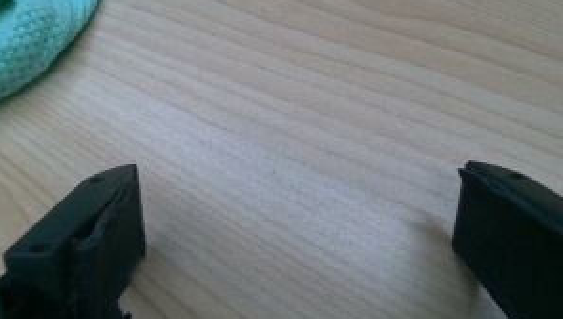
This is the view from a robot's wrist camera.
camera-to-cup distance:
Cup not found
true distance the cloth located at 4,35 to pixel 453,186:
135 mm
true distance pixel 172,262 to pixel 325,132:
54 mm
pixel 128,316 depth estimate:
92 mm
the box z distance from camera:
Not visible
